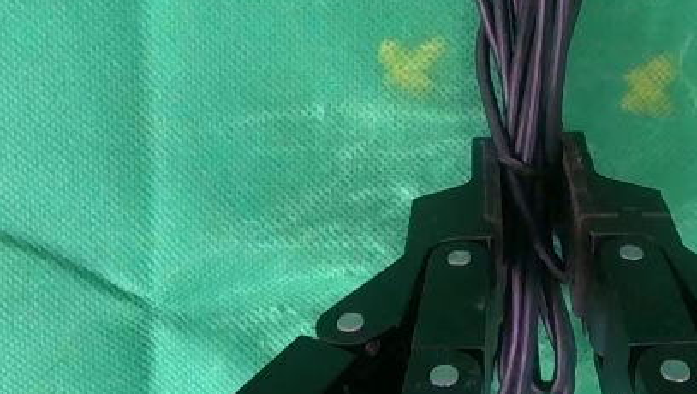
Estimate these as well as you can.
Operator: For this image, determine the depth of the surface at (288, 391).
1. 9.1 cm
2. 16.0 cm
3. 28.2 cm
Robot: 1
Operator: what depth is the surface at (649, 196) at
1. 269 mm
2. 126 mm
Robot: 2
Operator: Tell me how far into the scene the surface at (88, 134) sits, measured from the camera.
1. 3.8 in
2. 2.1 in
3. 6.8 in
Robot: 3
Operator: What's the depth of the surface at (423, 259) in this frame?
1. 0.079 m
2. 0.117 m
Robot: 2
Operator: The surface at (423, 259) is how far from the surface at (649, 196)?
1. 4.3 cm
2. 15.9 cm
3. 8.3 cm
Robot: 1
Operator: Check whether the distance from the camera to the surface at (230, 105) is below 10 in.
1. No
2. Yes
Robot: 2
